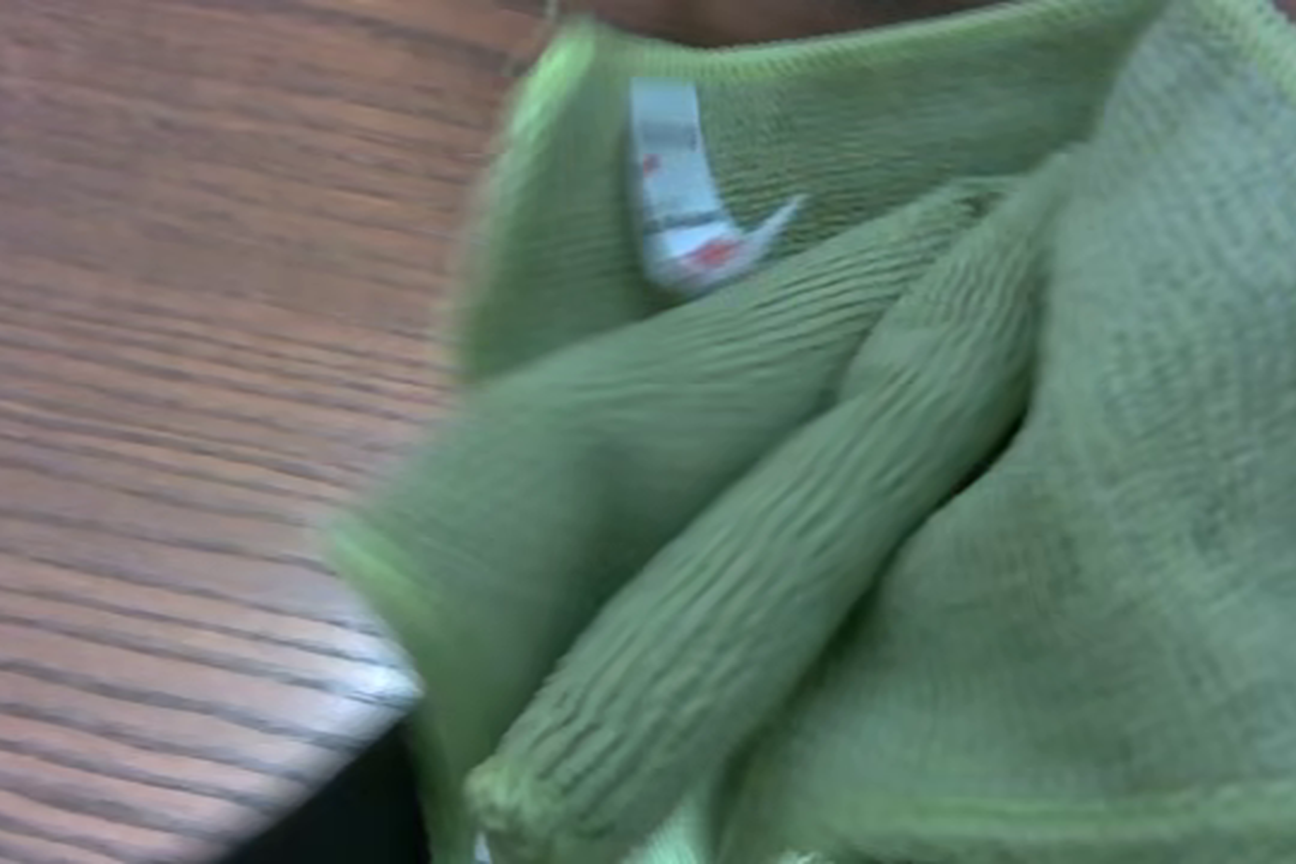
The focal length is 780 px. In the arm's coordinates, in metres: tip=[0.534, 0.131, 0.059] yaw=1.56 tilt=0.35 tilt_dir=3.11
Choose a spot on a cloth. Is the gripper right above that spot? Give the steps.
Cloth: pixel (879, 555)
Where the gripper would land: (642, 709)
Error right in the picture ≈ 0.026 m
Error up in the picture ≈ 0.022 m
Picture right, in the arm's axes = (cos(yaw), sin(yaw)) = (cos(1.56), sin(1.56)) = (0.011, 1.000)
Picture up, in the arm's axes = (-sin(yaw), cos(yaw)) = (-1.000, 0.011)
Move = error right × picture right + error up × picture up = 0.026 × (0.011, 1.000) + 0.022 × (-1.000, 0.011) = (-0.022, 0.026) m
Goal = tip + move = (0.534, 0.131) + (-0.022, 0.026) = (0.512, 0.157) m
Length of the move = √((-0.022)² + 0.026²) = 0.034 m
Lined up (within 0.02 m)? 0.034 ≥ 0.02, so no
